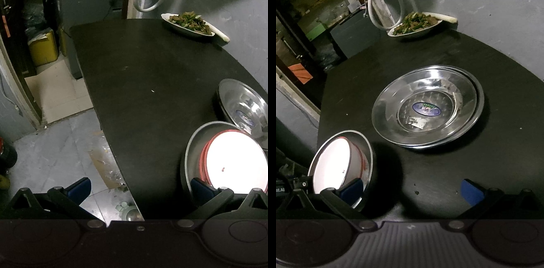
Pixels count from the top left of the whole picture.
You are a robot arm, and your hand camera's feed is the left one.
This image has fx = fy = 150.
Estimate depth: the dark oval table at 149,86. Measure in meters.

~0.259 meters

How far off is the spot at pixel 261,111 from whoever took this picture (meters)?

~0.245 meters

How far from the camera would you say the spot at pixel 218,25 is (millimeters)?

~394 millimeters

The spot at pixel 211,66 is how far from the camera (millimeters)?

~332 millimeters

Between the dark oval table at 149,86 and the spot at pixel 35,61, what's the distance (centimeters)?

~165.3 centimeters

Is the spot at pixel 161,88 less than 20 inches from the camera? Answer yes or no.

yes

